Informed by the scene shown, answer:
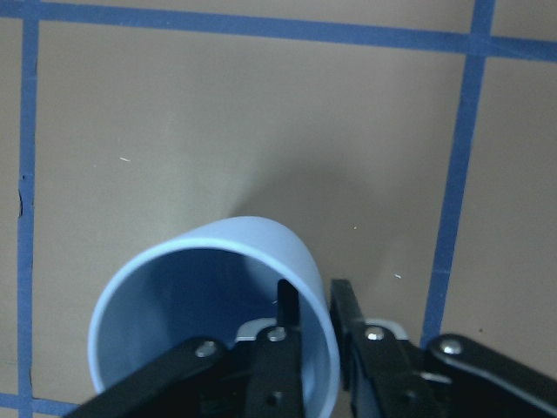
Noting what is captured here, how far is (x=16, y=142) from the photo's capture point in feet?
0.769

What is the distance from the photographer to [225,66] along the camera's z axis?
21.6 centimetres

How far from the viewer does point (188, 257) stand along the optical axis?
0.644ft

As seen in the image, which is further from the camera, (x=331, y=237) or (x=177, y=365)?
(x=331, y=237)

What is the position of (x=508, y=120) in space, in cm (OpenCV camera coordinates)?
(11.2, -4.4, 20.4)

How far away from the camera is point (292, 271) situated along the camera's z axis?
12.7 cm

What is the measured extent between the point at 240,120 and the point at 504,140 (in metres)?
0.136

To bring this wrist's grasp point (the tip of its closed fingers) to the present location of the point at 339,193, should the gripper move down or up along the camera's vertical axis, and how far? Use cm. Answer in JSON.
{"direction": "up", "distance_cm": 4.6}

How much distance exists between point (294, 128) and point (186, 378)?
0.146 metres

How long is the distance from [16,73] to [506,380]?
27.0 cm

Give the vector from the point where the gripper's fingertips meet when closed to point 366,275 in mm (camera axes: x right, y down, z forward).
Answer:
(33, -2, 63)

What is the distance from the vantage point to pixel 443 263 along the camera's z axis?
0.713 feet

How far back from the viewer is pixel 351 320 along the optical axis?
12.7cm

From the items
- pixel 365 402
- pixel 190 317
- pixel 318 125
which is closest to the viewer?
pixel 365 402

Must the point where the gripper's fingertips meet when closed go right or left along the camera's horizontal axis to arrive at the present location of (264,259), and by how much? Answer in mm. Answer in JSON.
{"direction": "left", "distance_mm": 18}

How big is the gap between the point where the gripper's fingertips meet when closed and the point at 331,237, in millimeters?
68

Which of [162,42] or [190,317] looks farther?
[162,42]

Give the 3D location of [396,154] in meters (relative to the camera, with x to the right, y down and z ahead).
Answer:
(0.058, -0.028, 0.212)

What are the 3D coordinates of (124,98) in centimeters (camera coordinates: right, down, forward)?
(-8.9, -6.0, 22.4)

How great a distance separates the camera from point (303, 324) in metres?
0.170

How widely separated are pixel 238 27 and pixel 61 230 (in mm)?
154

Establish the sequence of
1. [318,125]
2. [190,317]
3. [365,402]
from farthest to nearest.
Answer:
[318,125] → [190,317] → [365,402]

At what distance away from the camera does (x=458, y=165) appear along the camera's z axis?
0.210 m

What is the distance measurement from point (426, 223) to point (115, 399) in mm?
172

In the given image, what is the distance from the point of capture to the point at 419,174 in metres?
0.212

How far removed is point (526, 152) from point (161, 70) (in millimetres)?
195

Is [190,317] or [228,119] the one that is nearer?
[190,317]
